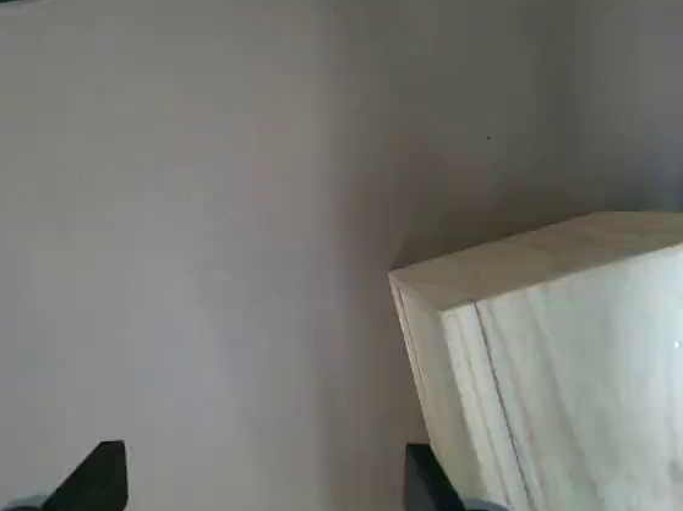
required lateral move for the wooden box seen at (542,333): right
